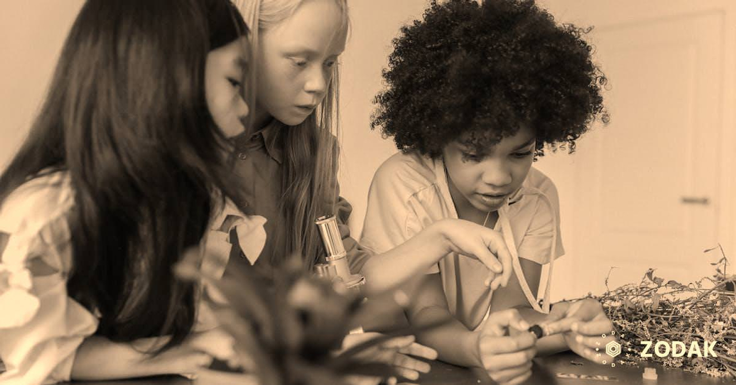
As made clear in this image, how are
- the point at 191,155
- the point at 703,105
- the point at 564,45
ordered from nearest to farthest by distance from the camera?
1. the point at 191,155
2. the point at 564,45
3. the point at 703,105

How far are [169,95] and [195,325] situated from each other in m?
0.29

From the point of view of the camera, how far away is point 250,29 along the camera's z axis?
1167 mm

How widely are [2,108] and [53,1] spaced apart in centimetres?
43

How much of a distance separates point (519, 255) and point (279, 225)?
1.45 feet

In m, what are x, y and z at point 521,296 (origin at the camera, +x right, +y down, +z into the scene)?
(0.27, 0.18, 1.33)

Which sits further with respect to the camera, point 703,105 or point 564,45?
point 703,105

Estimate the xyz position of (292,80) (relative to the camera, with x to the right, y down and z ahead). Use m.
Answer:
(-0.11, -0.17, 1.17)

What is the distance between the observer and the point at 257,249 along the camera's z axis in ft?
3.63

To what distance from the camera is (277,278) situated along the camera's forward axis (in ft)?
1.79

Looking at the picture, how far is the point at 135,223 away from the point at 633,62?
11.7 feet

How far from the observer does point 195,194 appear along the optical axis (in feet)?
3.16

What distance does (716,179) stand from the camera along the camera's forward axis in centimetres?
359

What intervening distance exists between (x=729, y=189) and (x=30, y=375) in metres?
3.38

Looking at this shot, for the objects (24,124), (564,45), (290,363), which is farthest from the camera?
(24,124)

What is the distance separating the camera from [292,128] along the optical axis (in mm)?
1333

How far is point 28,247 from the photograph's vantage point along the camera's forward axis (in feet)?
2.73

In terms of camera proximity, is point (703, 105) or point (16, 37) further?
point (703, 105)

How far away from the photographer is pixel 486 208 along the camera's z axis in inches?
50.9

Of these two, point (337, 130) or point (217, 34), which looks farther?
point (337, 130)

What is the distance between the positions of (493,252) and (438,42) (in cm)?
41

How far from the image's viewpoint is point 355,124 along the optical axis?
12.9ft

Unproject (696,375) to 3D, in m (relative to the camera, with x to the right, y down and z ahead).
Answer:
(0.41, 0.23, 0.95)
